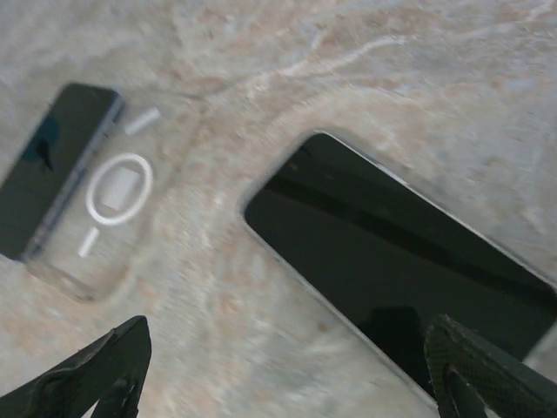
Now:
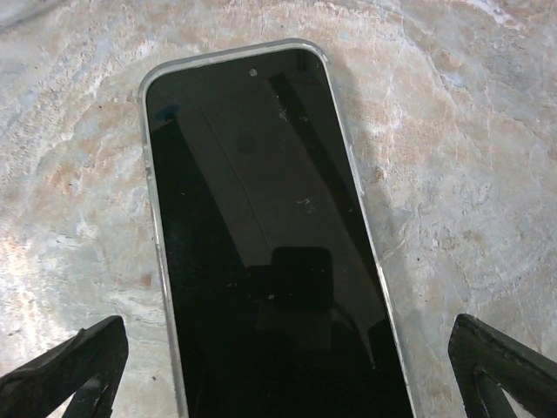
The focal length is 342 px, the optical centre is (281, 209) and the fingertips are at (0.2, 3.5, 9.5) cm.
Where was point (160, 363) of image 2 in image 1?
[372, 371]
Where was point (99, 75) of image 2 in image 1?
[203, 233]
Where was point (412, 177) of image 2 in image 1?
[426, 156]
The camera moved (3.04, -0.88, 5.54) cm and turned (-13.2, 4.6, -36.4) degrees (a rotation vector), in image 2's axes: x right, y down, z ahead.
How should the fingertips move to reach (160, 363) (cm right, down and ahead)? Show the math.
In image 1: (372, 371)
Lens distortion: small
With the camera's turn undone = (372, 371) rotated by (13.2, -4.6, 36.4) degrees = (258, 298)
Disparity in x = 258 - 160 = 98 px
Pixels from centre = 258 - 281 = -23 px
Depth = (focal length * move right - pixels from centre * move ahead) / disparity = (342 * 3.04 - (-23) * 5.54) / 98 = (1039.68 - (-127.42)) / 98 = 1167.1 / 98 = 11.9 cm
Right of the camera = (x - centre x) * depth / focal length = (160 - 281) * 11.9 / 342 = -4.2 cm
Down from the camera = (y - centre y) * depth / focal length = (363 - 209) * 11.9 / 342 = 5.4 cm
From the fingertips = (right, down, depth) - fingertips = (-4.2, 5.4, 11.9) - (0.2, 3.5, 9.5) = (-4.4, 1.9, 2.4) cm
Between the fingers? no
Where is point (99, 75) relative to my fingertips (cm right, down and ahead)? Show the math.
In image 1: (203, 233)
Lens distortion: small
With the camera's turn undone = (203, 233) rotated by (13.2, -4.6, 36.4) degrees = (199, 96)
Disparity in x = 199 - 99 = 100 px
Pixels from centre = 199 - 281 = -82 px
Depth = (focal length * move right - pixels from centre * move ahead) / disparity = (342 * 3.04 - (-82) * 5.54) / 100 = (1039.68 - (-454.28)) / 100 = 1493.96 / 100 = 14.9 cm
Right of the camera = (x - centre x) * depth / focal length = (99 - 281) * 14.9 / 342 = -7.9 cm
Down from the camera = (y - centre y) * depth / focal length = (75 - 209) * 14.9 / 342 = -5.8 cm
From the fingertips = (right, down, depth) - fingertips = (-7.9, -5.8, 14.9) - (0.2, 3.5, 9.5) = (-8.1, -9.3, 5.4) cm
Between the fingers? no
